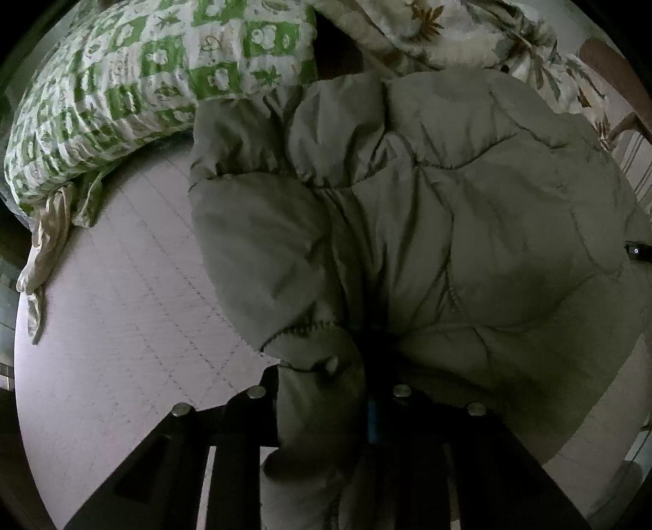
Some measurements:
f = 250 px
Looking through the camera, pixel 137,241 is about 0.195 metres away.
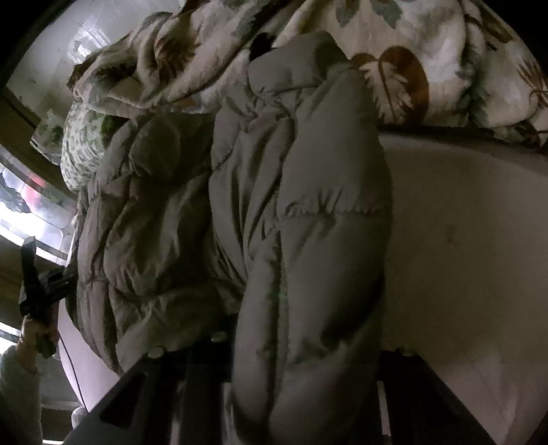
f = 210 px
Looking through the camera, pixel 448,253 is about 0.163 metres away.
